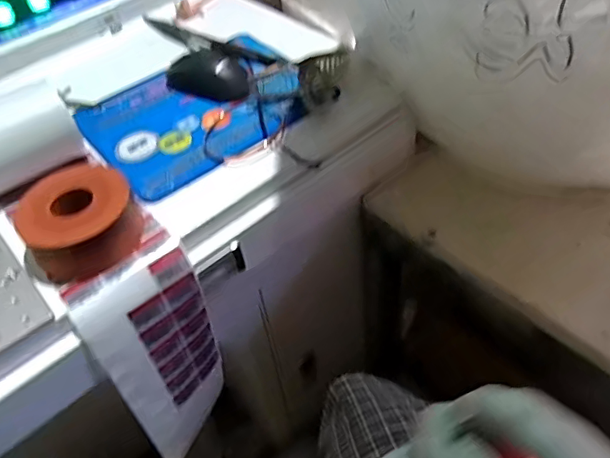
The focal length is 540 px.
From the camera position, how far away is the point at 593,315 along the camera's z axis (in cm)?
54.5

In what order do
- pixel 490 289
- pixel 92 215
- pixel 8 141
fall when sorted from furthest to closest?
1. pixel 490 289
2. pixel 8 141
3. pixel 92 215

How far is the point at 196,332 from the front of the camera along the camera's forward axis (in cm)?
54.2

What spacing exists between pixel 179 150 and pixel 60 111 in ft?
0.407

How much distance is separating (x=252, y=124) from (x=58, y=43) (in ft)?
1.154

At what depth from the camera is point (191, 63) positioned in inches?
25.71

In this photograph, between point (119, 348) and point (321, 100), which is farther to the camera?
point (321, 100)

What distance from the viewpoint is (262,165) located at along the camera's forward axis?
0.547 meters

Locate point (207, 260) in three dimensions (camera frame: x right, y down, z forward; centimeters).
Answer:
(-9.4, 3.0, 51.8)

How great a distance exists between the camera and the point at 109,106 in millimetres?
639

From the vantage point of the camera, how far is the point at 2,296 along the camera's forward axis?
459 mm

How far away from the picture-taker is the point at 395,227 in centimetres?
64.9

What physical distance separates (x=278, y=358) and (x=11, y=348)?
37.9 cm

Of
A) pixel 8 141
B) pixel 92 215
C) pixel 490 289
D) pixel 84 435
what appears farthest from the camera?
pixel 84 435

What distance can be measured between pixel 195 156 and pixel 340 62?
20.5 centimetres

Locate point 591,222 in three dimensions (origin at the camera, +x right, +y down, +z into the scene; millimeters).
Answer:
(330, -7, 621)

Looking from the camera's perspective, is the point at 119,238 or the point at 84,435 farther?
the point at 84,435

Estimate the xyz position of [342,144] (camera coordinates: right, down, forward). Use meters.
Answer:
(0.044, -0.100, 0.637)

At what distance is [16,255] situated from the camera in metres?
0.492

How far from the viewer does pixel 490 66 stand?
16.08 inches

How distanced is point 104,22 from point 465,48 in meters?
0.565

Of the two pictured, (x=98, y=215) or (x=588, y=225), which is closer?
(x=98, y=215)

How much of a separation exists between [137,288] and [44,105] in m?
0.223
